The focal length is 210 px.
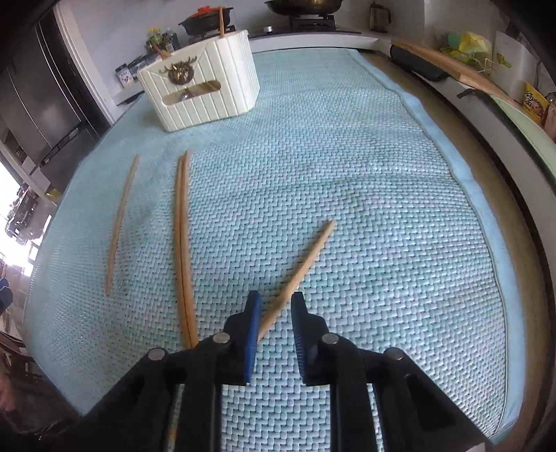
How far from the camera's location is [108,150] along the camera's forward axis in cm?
34.5

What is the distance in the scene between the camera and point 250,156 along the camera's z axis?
22.1 centimetres

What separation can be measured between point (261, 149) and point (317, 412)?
0.248 m

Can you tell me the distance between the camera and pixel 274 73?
367 mm

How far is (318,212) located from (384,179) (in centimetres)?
7.9

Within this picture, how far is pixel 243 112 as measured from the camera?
27.5 centimetres

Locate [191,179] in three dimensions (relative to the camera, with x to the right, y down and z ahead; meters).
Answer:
(-0.093, -0.068, 0.220)

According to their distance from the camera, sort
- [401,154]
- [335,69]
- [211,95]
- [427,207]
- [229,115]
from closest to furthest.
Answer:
[427,207] → [401,154] → [211,95] → [229,115] → [335,69]

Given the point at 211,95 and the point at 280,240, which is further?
the point at 211,95

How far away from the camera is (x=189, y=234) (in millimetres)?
182

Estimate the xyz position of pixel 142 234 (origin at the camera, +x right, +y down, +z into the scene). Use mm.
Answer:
(-137, -6, 191)

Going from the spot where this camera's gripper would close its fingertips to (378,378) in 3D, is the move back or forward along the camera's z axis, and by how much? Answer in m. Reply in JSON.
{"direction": "back", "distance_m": 0.067}

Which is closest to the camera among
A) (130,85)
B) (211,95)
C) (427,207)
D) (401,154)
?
(427,207)

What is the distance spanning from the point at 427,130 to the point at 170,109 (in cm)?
37.8

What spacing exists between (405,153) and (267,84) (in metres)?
0.300

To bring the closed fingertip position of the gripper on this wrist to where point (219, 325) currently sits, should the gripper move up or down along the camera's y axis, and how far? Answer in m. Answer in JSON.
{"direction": "down", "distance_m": 0.024}

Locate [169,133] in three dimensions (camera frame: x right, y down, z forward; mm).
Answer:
(-180, -182, 297)

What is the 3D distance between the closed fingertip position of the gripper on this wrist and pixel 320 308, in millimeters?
31

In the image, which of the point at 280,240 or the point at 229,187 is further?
the point at 229,187

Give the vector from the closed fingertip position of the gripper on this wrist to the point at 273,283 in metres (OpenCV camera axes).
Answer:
(-0.002, -0.006, 0.021)

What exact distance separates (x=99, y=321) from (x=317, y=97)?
0.404m

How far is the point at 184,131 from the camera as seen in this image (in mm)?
287

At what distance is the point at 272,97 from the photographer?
0.949 feet

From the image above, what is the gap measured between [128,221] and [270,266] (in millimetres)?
181

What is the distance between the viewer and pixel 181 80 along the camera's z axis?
211mm

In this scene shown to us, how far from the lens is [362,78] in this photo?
312mm

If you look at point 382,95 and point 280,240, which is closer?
point 280,240
